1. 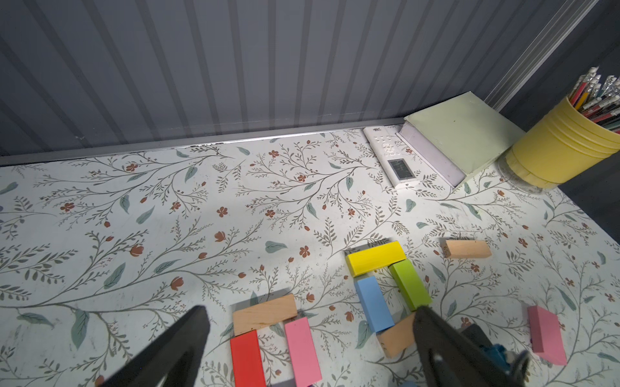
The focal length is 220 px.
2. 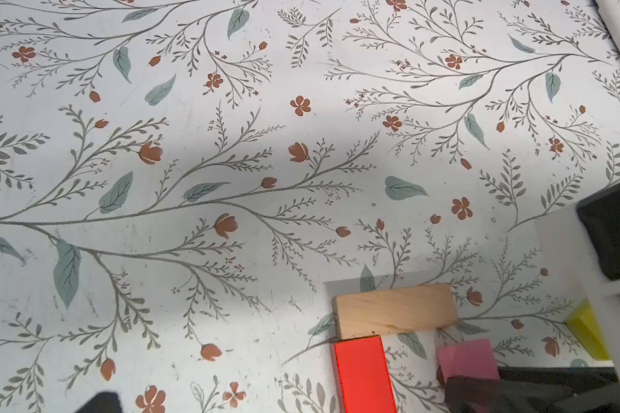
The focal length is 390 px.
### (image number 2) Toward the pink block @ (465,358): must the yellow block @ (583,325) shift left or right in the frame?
Left

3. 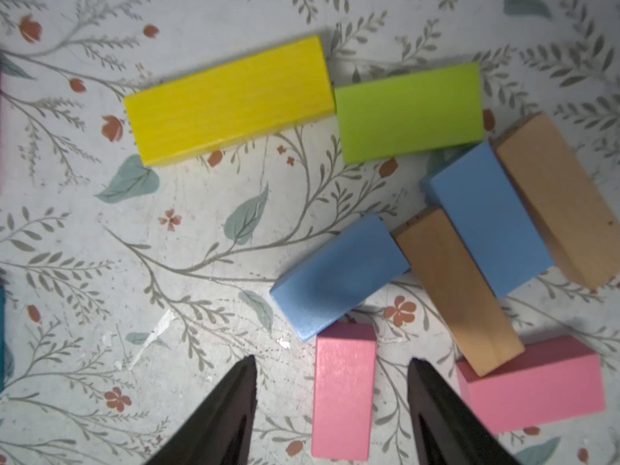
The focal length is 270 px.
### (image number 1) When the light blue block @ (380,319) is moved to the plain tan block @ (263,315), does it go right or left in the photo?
Left

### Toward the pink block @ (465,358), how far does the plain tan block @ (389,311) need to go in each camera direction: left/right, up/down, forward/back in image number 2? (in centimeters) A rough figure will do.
Right 4 cm, down 2 cm, back 2 cm

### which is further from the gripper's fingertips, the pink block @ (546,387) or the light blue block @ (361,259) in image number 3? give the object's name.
The pink block

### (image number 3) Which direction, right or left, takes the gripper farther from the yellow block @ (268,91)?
Right

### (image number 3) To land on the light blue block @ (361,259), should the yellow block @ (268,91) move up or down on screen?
Down

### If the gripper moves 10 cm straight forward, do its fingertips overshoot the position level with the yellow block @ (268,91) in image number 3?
Yep

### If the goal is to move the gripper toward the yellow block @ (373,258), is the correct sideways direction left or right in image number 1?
Right

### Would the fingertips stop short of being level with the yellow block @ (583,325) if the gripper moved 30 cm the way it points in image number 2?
Nope

